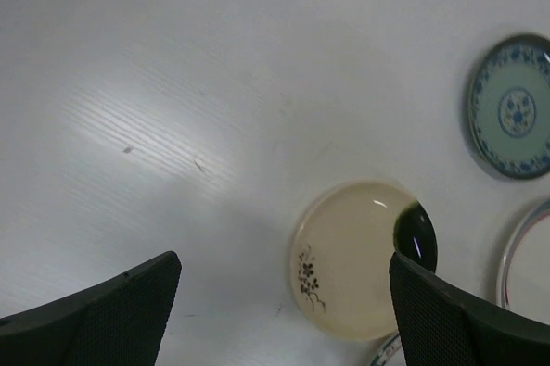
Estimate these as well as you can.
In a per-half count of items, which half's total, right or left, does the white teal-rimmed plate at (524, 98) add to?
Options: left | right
right
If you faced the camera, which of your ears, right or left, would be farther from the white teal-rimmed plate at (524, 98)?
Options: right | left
right
